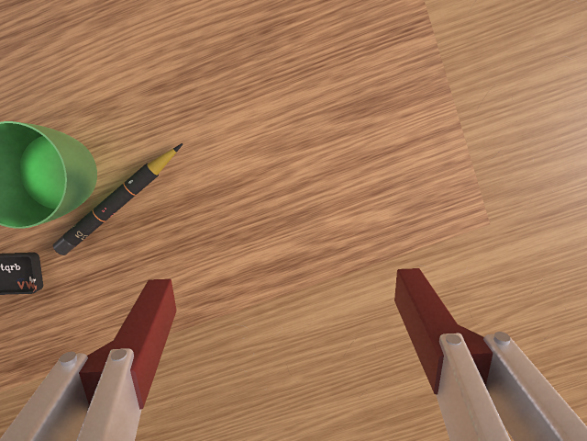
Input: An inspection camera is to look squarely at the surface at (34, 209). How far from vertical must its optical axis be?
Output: around 80 degrees
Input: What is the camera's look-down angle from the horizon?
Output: around 81 degrees
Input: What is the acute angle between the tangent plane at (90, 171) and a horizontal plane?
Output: around 81 degrees
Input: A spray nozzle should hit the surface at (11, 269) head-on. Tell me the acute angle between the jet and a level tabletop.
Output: around 90 degrees
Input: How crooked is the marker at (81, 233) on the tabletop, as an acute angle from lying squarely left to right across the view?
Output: around 39 degrees
